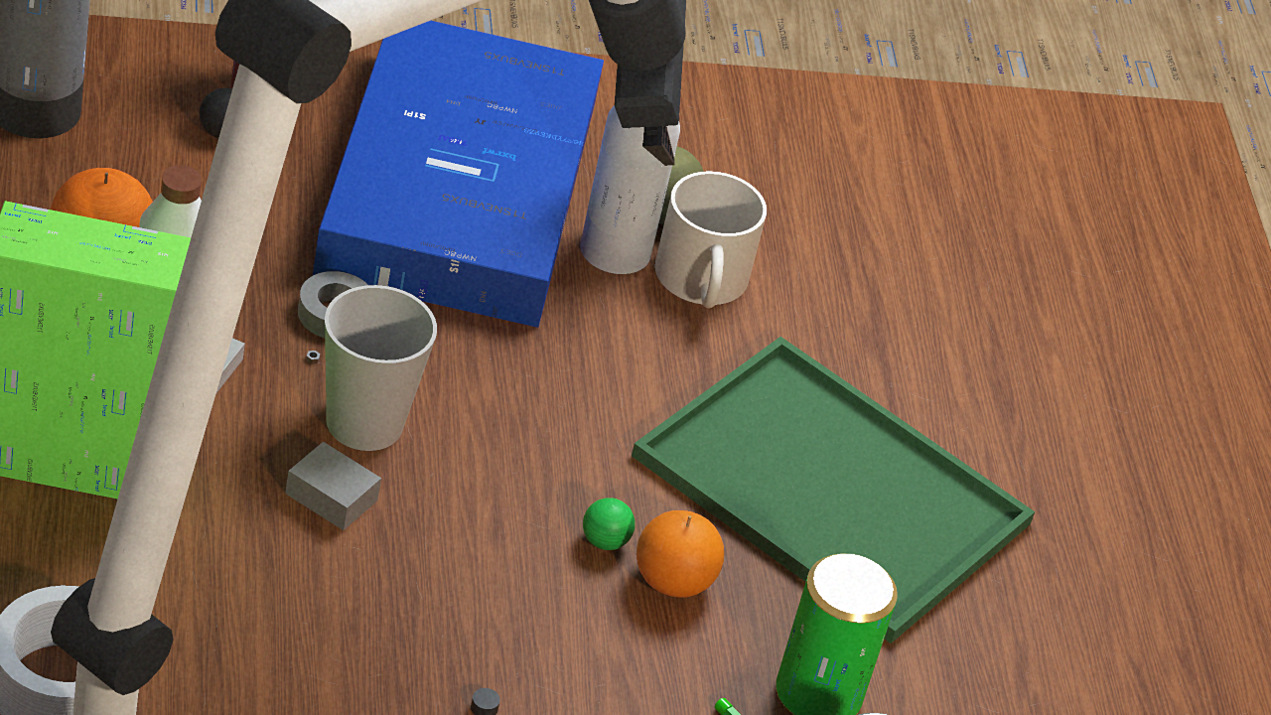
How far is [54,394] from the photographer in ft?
8.134

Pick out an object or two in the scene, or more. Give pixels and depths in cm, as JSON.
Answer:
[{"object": "tray", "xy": [832, 479], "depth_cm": 268.9}, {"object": "ball", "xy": [609, 523], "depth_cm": 256.7}]

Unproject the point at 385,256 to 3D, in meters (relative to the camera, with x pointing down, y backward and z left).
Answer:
(-0.081, -2.734, 0.200)

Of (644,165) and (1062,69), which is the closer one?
(644,165)

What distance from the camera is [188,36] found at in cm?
295.4

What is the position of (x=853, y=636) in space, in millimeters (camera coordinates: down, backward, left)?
(199, -2432, -155)

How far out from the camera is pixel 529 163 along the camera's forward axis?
9.275ft

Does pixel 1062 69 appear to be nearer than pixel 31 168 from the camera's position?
No

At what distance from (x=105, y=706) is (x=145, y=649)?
6.1 cm

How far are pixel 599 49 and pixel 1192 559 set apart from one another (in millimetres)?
1533

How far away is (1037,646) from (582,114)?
0.622m

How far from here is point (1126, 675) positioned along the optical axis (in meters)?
2.593

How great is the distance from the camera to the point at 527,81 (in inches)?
114.34

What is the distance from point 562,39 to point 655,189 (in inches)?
51.63

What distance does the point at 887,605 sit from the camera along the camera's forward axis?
243.3 cm

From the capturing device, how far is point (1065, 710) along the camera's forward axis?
8.387 ft

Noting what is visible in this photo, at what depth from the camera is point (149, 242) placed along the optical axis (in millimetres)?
2430

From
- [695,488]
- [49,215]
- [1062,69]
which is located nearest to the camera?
[49,215]
